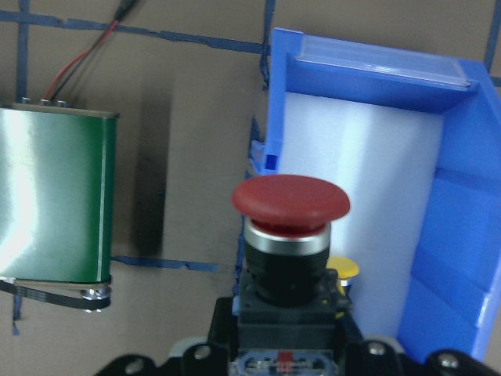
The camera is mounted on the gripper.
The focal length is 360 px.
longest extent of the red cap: 0.042 metres
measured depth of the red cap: 0.123 metres
